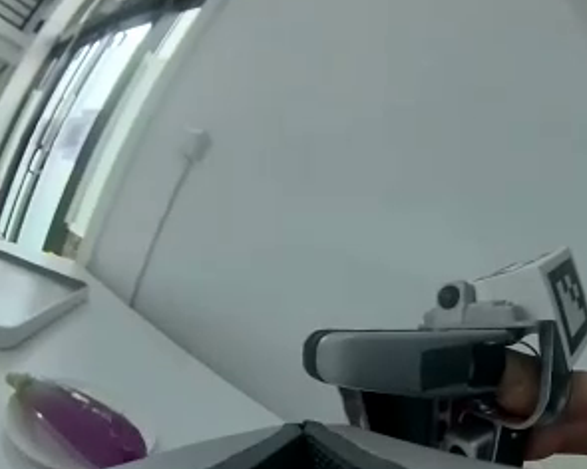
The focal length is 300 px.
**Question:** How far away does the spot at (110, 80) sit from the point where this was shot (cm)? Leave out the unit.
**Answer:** 199.9

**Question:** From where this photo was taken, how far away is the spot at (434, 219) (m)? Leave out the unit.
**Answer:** 0.689

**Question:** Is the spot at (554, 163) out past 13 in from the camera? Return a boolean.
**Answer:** True

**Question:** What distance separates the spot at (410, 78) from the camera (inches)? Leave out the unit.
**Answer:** 31.9

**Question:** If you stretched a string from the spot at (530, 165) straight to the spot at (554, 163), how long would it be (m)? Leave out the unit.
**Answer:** 0.070

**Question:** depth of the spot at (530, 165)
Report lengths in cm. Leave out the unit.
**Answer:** 65.1

